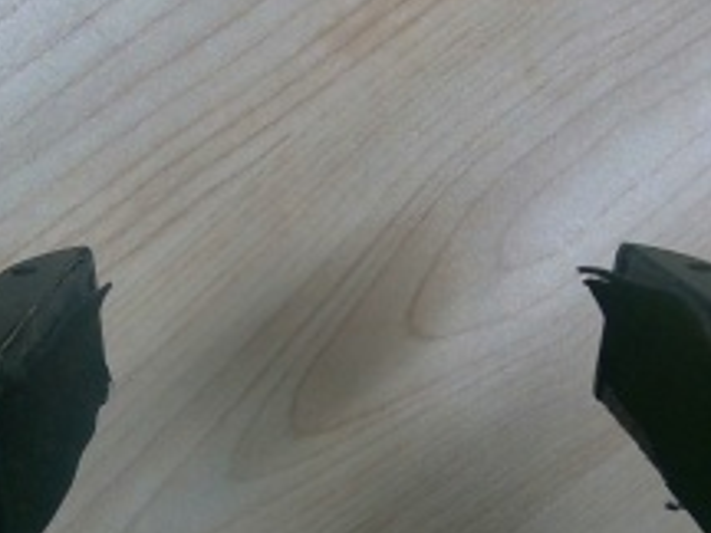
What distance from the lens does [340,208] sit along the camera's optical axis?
141 millimetres

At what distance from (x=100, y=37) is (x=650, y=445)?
0.115 m

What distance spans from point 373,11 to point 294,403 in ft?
0.254

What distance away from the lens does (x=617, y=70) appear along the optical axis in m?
0.146

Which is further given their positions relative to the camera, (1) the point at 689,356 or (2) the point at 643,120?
(2) the point at 643,120

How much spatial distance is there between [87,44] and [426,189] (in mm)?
70

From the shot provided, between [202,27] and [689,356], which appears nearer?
[689,356]

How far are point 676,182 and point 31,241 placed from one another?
12.8cm

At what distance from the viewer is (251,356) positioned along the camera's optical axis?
14.1 cm

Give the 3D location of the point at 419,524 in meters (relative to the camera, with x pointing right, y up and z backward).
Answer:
(0.013, -0.054, -0.149)

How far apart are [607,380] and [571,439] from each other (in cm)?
4.6

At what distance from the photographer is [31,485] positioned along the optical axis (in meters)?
0.075

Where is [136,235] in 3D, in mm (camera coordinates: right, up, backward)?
(-42, 6, -136)

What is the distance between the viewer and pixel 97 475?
0.455 feet

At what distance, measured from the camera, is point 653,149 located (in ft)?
0.487

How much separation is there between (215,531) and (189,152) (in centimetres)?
7.7

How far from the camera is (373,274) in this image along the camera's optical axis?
0.143 meters

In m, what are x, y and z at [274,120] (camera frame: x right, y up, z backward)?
(-0.016, 0.028, -0.138)

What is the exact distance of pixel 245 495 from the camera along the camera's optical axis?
0.143 m

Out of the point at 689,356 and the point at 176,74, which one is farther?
the point at 176,74

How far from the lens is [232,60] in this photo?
5.35 inches
